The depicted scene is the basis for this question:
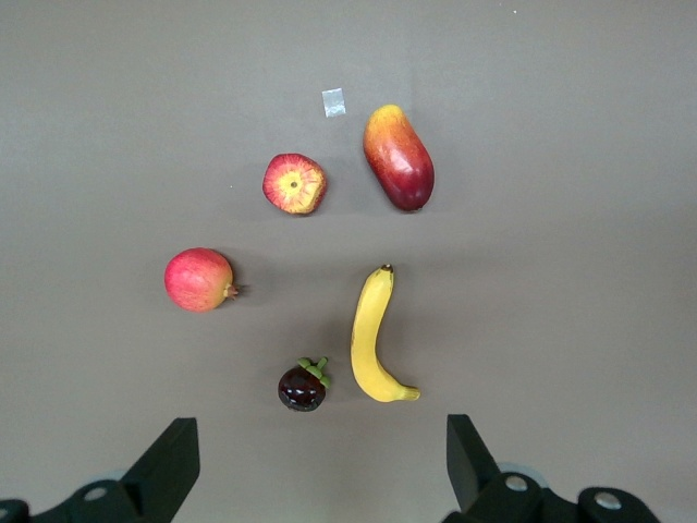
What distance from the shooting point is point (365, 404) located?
585 millimetres

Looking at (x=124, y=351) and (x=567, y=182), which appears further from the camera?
(x=124, y=351)

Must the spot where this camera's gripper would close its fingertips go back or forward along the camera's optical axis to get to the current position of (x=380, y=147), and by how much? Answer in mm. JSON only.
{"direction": "forward", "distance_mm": 299}

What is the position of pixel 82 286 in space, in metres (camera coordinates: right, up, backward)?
(-0.359, -0.026, -0.557)

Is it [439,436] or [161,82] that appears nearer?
[161,82]

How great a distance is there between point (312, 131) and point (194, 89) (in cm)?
14.8

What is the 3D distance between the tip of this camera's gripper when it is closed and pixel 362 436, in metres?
0.468

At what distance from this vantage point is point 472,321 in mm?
554

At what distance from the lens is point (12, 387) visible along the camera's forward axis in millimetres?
594

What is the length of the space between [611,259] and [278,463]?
0.532m

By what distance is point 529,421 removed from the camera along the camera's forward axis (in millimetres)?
583

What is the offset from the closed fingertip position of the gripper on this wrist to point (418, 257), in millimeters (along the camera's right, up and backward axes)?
(95, 73, -373)

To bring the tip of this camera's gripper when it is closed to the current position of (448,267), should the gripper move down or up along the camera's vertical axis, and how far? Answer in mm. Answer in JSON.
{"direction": "up", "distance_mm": 61}

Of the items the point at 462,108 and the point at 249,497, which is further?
the point at 249,497

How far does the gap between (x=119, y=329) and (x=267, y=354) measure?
20.4 centimetres

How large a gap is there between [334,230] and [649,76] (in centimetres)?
40.7

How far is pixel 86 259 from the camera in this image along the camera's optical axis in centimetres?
54.9

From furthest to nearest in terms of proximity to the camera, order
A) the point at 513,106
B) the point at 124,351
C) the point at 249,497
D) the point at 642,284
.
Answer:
the point at 249,497, the point at 124,351, the point at 642,284, the point at 513,106

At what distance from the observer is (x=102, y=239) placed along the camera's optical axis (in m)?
0.542

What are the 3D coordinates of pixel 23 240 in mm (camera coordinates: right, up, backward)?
(-428, 34, -545)

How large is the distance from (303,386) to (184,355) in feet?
0.580

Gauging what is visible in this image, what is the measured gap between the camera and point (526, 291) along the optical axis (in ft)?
1.778

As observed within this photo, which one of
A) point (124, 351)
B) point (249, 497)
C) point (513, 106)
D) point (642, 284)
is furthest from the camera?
point (249, 497)

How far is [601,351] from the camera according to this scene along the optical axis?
0.557m

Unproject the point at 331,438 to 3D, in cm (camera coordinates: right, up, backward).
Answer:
(-2.9, -24.5, -59.9)

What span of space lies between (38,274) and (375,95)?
49.5cm

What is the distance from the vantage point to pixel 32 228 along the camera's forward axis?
1.776 feet
